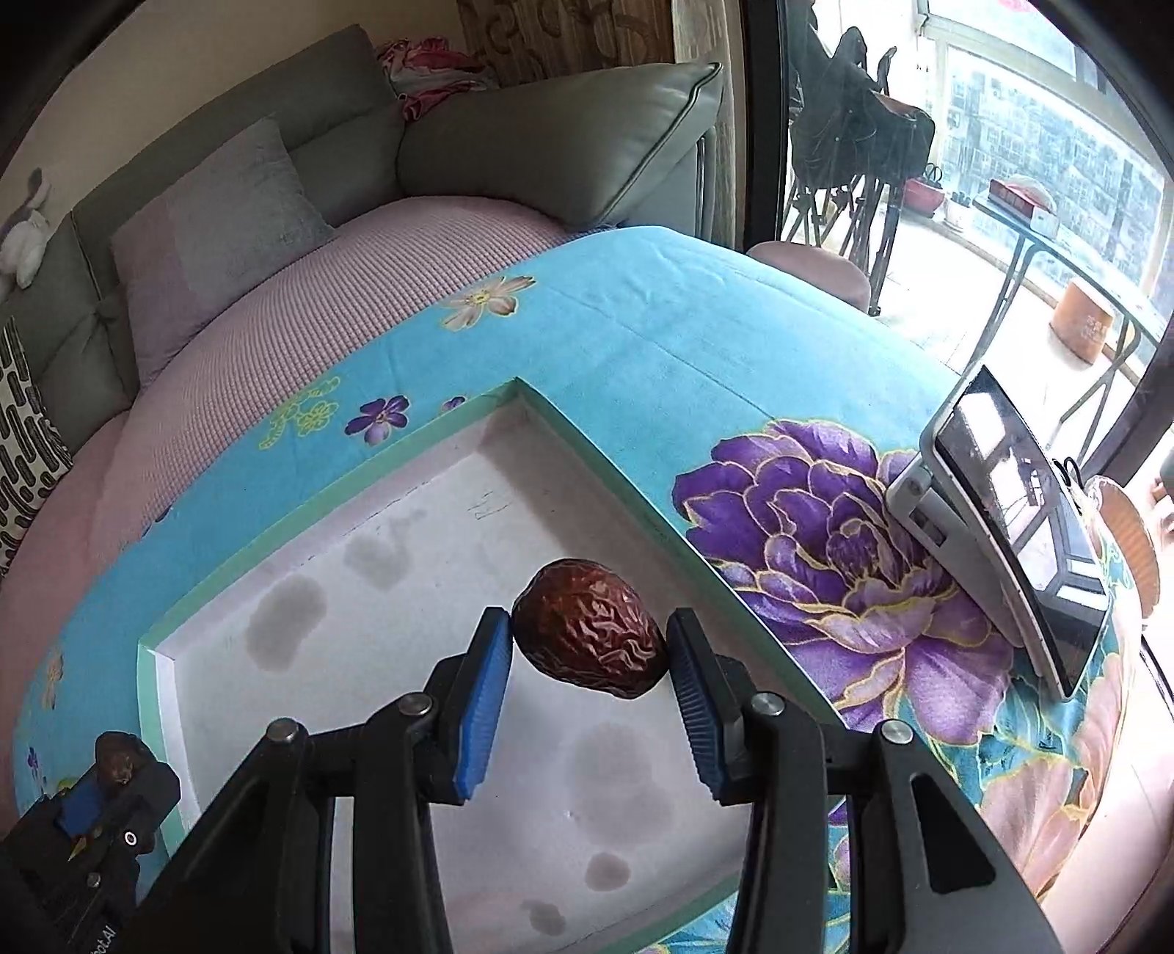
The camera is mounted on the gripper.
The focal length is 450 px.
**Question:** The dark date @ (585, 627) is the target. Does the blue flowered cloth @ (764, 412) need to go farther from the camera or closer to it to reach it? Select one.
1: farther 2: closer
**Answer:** 2

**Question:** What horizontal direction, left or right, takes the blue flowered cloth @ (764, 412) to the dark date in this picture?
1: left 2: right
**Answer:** 1

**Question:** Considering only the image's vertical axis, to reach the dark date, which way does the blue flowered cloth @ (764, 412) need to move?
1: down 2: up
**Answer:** 1

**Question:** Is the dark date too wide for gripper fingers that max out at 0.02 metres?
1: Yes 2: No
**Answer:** 1

